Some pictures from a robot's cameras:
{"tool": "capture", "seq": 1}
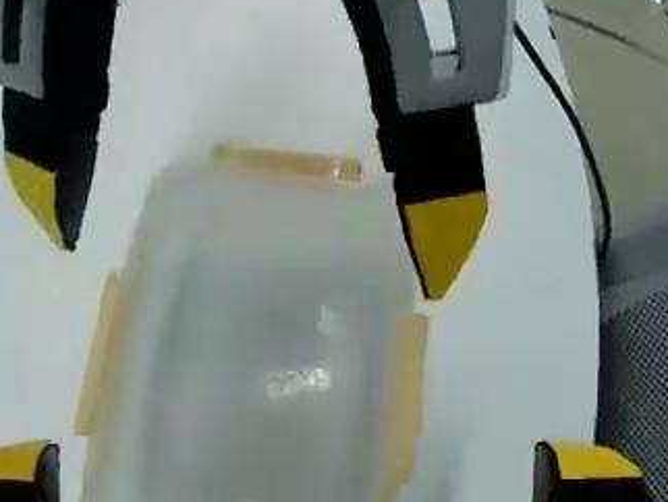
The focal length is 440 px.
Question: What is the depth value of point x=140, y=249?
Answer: 23.0 cm

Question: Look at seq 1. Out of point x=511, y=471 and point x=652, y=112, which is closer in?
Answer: point x=511, y=471

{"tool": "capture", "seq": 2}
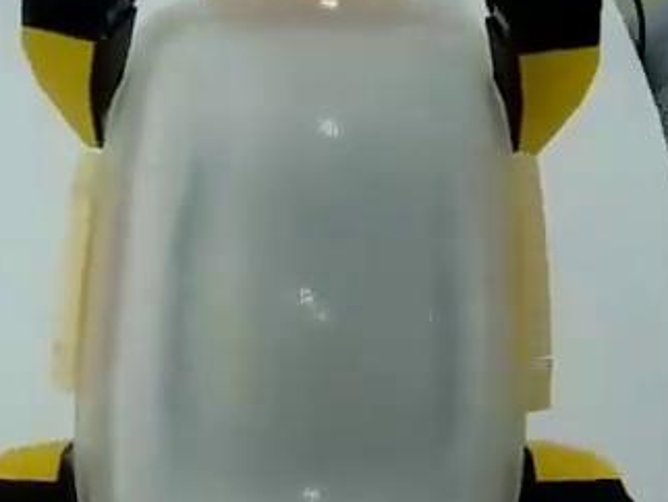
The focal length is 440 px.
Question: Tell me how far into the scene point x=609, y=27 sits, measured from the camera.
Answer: 20.1 cm

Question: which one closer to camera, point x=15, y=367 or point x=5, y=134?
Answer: point x=15, y=367

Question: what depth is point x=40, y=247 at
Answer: 17.2 cm

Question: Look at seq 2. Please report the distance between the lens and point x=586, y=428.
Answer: 15.4 cm

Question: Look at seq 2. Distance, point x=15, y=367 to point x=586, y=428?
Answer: 25.6 cm

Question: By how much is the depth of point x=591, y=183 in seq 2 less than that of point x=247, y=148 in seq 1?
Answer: 8.2 cm

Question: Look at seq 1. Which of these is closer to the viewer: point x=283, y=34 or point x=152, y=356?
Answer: point x=152, y=356

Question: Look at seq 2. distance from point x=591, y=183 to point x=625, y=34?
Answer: 11.8 cm

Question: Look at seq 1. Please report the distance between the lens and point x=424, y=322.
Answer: 22.9 cm

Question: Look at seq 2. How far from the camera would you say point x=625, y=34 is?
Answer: 20.1 cm

